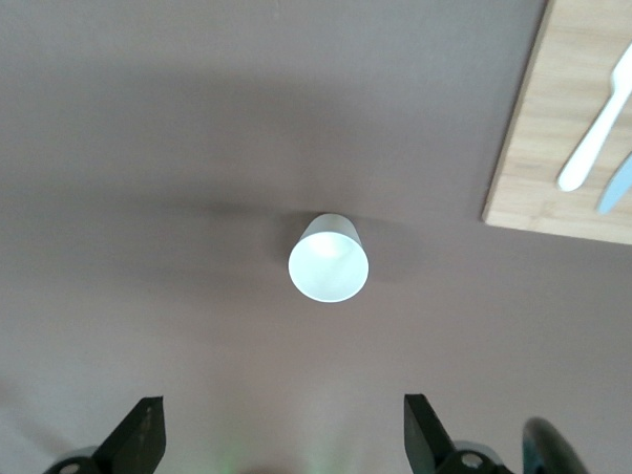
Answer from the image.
For the fingertips to meet the wooden cutting board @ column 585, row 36, what sideways, vertical and forward/back shift is required? I need it in millimeters. Reply in plain English. Roughly 253 millimetres to the right, 227 millimetres up and 214 millimetres forward.
